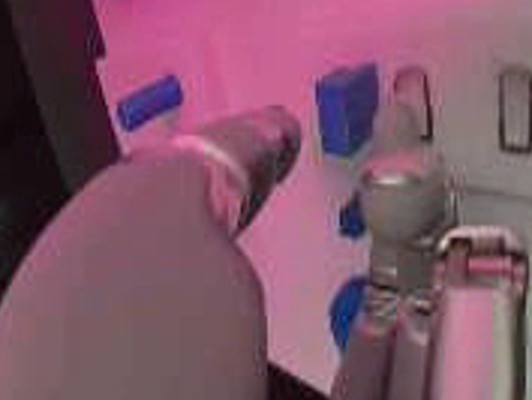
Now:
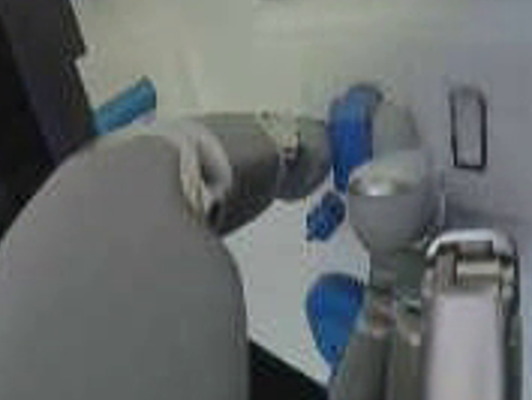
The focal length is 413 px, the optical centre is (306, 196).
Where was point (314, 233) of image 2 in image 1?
[346, 228]
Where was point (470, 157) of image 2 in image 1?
[517, 139]
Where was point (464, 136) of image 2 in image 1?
[511, 118]
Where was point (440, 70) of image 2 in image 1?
[488, 52]
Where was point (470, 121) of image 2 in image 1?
[518, 103]
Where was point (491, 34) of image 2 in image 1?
out of view
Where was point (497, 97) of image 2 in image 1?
out of view
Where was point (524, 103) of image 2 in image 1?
out of view
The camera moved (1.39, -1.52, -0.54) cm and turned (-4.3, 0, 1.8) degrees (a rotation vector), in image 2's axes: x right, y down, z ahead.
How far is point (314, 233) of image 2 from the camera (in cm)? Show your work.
In image 1: (346, 228)
Lens distortion: too large to triangulate
Depth ≈ 17.6 cm
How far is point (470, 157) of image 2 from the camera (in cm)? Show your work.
In image 1: (517, 139)
Lens distortion: too large to triangulate
Depth ≈ 12.5 cm
